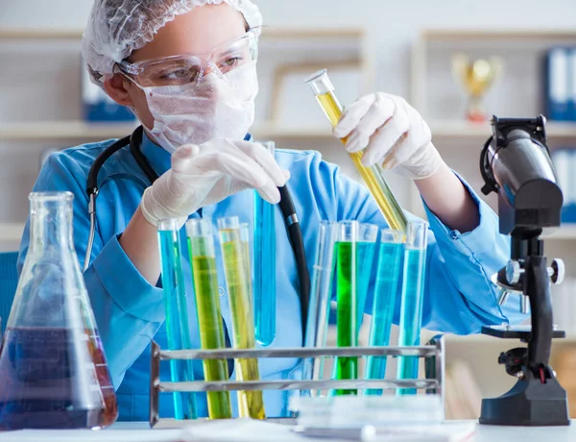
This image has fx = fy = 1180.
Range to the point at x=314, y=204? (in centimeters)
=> 168.6
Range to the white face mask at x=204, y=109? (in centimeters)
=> 156.2
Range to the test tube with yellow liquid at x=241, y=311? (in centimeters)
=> 108.7
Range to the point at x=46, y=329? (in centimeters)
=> 107.4
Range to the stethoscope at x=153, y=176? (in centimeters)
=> 161.7
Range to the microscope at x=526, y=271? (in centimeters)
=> 116.2
